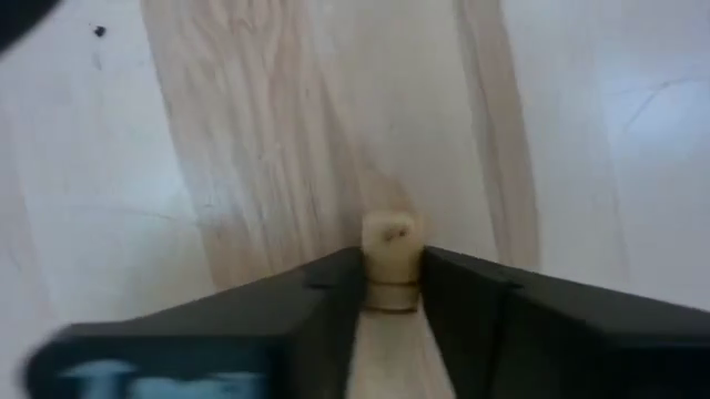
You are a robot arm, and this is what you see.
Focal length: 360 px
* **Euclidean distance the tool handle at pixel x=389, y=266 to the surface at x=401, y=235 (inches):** 0.4
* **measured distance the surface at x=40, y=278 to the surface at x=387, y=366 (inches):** 4.0
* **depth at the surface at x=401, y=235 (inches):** 4.0
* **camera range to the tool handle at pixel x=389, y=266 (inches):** 3.9
